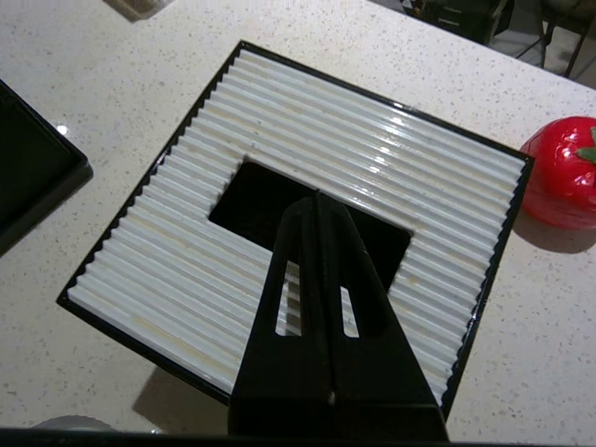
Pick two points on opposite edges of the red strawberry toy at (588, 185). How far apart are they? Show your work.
Physical size ≈ 7.7 cm
Endpoints: (588, 116), (589, 228)
Size in pixels = sqrt((589 - 588)^2 + (228 - 116)^2) = 112 px
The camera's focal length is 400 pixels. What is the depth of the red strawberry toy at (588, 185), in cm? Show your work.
Distance from the camera = focal length * physical size / size in pixels = 400 * 7.7 / 112 = 27.5 cm
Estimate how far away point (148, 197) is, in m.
0.15
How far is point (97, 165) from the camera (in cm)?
33.1
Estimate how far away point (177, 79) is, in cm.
36.0
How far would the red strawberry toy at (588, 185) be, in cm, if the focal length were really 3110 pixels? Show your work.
Distance from the camera = focal length * physical size / size in pixels = 3110 * 7.7 / 112 = 213.8 cm
